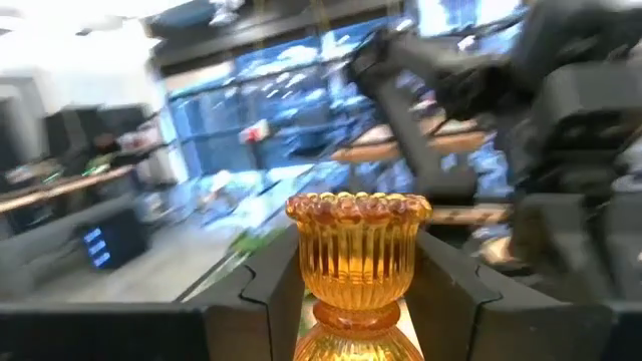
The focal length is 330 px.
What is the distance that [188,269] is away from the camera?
2.658 metres

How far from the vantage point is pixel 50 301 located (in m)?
2.535

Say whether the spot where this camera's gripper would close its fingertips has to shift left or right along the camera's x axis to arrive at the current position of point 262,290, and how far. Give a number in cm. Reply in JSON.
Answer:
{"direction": "left", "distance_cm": 2.2}

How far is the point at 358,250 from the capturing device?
8.3cm

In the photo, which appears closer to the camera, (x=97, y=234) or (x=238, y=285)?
(x=238, y=285)

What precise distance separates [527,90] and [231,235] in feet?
10.599

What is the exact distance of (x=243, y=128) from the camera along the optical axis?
4.475m

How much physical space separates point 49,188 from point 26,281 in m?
0.751

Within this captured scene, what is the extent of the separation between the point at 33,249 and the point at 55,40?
2.388 meters

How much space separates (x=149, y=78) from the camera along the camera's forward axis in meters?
4.452

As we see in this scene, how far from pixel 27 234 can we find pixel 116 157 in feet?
3.450

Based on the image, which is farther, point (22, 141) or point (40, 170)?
point (22, 141)

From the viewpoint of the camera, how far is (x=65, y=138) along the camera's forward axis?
3078mm

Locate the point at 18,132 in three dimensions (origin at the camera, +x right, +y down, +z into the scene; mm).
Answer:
(-3089, -523, 3262)

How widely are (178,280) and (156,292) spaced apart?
173mm

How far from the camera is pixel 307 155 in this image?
4.252 meters

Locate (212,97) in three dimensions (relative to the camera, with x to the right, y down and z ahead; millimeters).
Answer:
(-1548, -1209, 4519)

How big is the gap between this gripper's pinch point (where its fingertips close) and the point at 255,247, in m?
0.405

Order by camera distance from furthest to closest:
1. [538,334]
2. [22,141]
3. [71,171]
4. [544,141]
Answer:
1. [22,141]
2. [71,171]
3. [544,141]
4. [538,334]

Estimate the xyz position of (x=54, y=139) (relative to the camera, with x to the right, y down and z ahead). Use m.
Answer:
(-2.555, -0.424, 3.057)

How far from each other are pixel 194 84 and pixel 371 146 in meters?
3.664

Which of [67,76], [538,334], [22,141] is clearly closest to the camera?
[538,334]

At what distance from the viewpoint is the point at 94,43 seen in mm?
3865

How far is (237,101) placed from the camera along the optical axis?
4.458m

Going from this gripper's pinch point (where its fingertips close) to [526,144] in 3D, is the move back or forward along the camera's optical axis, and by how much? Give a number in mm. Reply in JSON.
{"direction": "forward", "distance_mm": 83}

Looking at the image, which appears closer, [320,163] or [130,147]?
[130,147]

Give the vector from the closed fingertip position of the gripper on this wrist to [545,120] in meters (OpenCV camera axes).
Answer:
(0.112, -0.054, 0.068)
